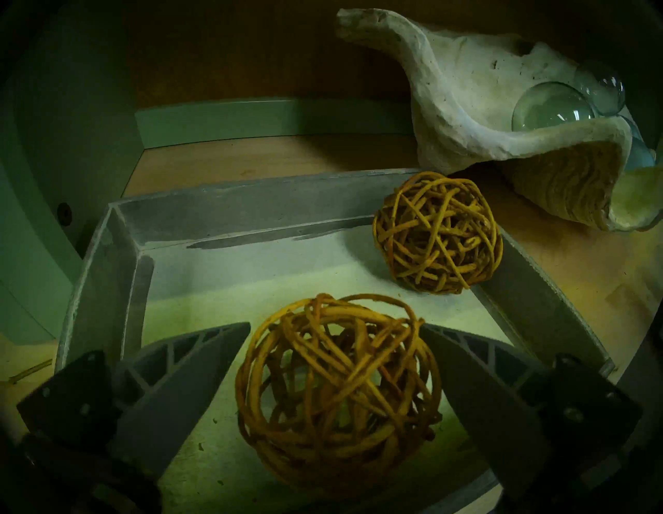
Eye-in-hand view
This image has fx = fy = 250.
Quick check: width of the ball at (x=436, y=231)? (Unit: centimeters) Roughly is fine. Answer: About 7 cm.
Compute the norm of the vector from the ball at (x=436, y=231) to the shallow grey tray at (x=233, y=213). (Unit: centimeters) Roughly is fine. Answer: Close to 15 cm.
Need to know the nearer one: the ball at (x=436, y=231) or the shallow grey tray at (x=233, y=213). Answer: The ball is closest.
